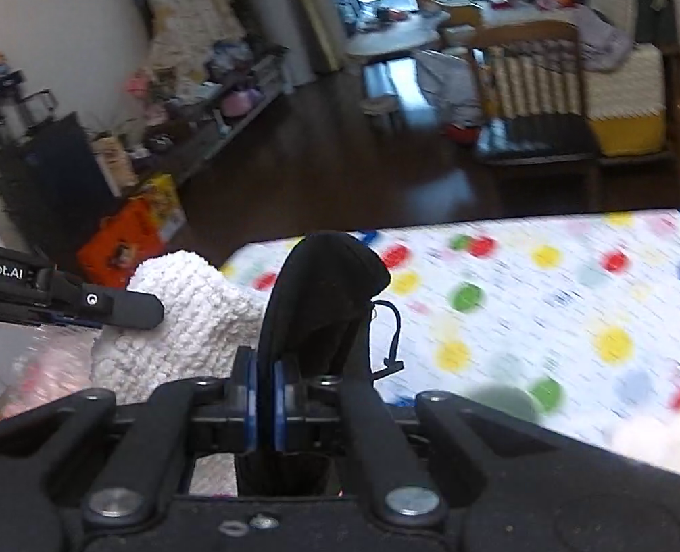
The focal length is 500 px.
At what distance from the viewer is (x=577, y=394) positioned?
443 mm

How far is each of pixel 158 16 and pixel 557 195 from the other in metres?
2.918

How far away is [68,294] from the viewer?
0.651 feet

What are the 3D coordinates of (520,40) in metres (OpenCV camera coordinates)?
(0.687, -0.835, 1.613)

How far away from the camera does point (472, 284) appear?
2.036 feet

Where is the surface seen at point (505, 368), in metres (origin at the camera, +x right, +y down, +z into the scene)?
(0.173, 0.096, 0.498)

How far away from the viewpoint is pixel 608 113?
167.9cm

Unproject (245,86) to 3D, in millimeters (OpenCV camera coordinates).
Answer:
(-747, -1536, 3838)

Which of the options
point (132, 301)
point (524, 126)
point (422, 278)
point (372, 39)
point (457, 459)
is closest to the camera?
point (457, 459)

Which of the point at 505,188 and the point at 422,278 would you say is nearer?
the point at 422,278

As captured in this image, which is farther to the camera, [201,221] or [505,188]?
[201,221]

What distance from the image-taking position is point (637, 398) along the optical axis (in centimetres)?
41.2

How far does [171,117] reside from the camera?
3.160m

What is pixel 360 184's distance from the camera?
2.635 meters

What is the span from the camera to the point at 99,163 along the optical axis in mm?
2361

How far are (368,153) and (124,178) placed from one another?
1418mm

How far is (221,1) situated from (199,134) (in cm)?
149.6

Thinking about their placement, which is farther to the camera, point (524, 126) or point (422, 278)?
point (524, 126)

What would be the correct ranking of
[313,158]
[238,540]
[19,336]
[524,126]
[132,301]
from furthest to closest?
[313,158] > [19,336] > [524,126] > [132,301] > [238,540]

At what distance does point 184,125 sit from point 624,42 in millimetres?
2653

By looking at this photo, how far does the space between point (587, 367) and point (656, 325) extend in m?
0.100

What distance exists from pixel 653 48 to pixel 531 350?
1700 mm

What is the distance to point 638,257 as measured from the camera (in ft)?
1.818
